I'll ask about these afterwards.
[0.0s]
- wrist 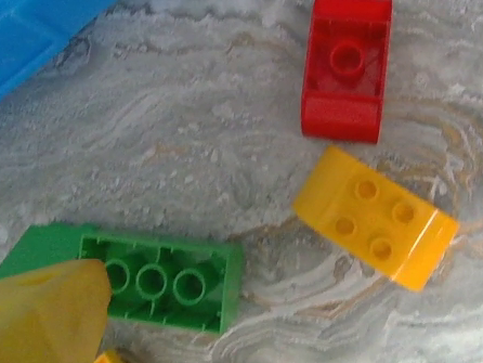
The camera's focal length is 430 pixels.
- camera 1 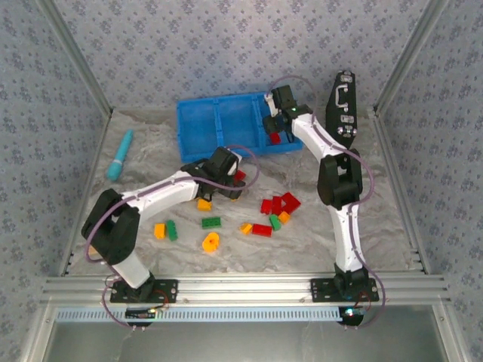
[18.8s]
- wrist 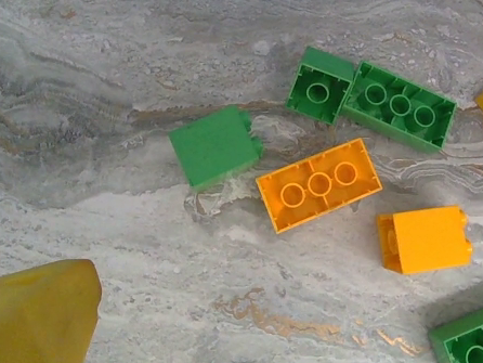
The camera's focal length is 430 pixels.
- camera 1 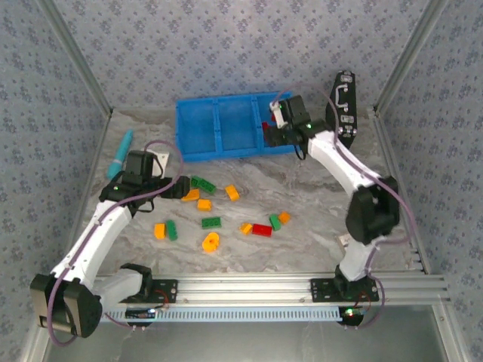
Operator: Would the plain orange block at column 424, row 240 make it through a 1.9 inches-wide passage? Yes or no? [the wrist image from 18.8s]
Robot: yes
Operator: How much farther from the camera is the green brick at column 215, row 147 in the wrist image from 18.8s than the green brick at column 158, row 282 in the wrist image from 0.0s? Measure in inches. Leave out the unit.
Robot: 1.9
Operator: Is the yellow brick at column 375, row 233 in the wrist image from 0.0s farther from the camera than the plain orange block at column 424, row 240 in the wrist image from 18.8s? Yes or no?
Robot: no
